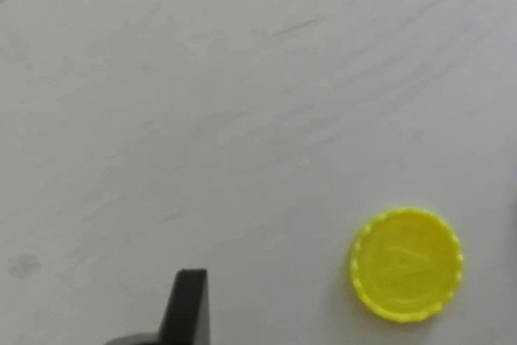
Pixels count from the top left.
Q: Would the yellow chip make it through a 7 cm-wide passage?
A: Yes
